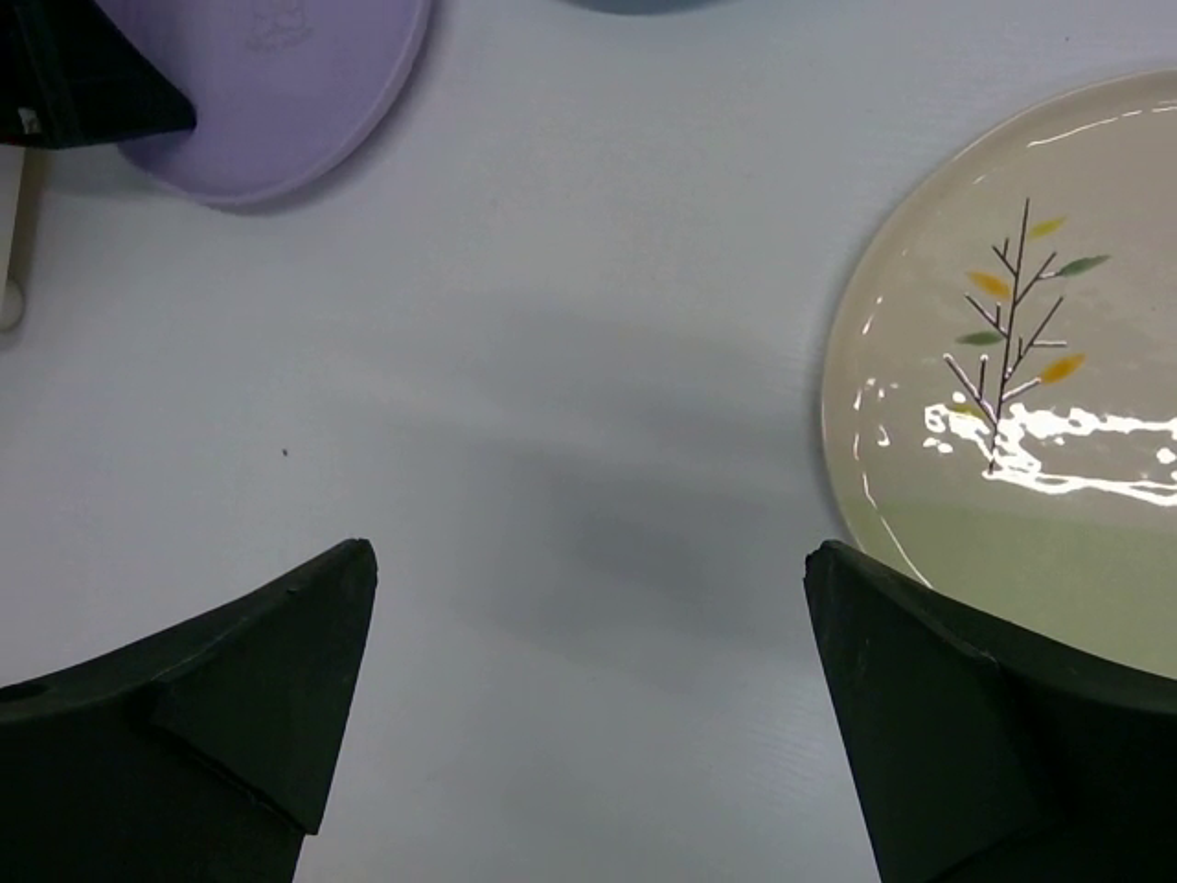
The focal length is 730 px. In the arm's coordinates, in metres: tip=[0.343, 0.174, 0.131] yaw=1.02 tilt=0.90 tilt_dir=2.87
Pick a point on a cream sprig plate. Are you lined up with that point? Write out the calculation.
Cream sprig plate: pixel (1030, 368)
Where the gripper would land if lowered vertically: (713, 503)
Error right in the picture ≈ 0.111 m
Error up in the picture ≈ 0.048 m
Picture right, in the arm's axes = (cos(yaw), sin(yaw)) = (cos(1.02), sin(1.02)) = (0.523, 0.852)
Picture up, in the arm's axes = (-sin(yaw), cos(yaw)) = (-0.852, 0.523)
Move = error right × picture right + error up × picture up = 0.111 × (0.523, 0.852) + 0.048 × (-0.852, 0.523) = (0.017, 0.120) m
Target = tip + move = (0.343, 0.174) + (0.017, 0.120) = (0.360, 0.294) m
Length of the move = √(0.017² + 0.120²) = 0.121 m
Lined up (within 0.02 m)? 0.121 ≥ 0.02, so no
